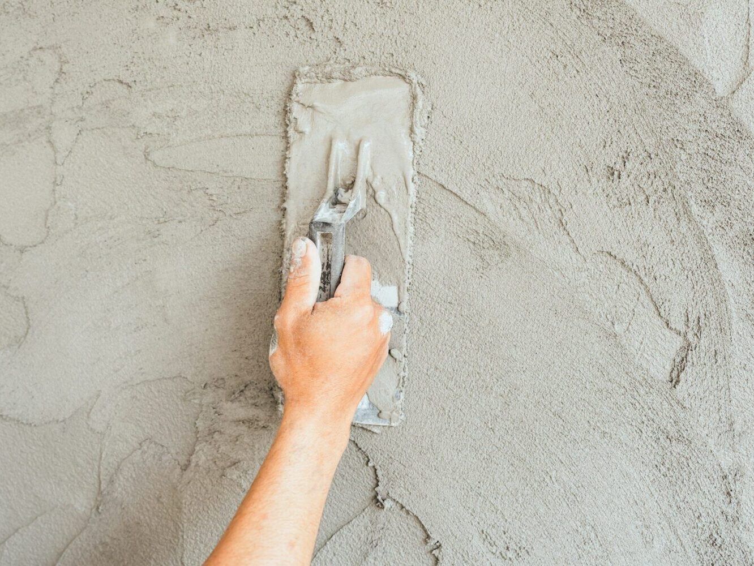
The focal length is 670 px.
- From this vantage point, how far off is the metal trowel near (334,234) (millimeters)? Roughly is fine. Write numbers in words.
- Five hundred millimetres.
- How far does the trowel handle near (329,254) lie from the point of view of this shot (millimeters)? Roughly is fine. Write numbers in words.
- Five hundred seven millimetres.
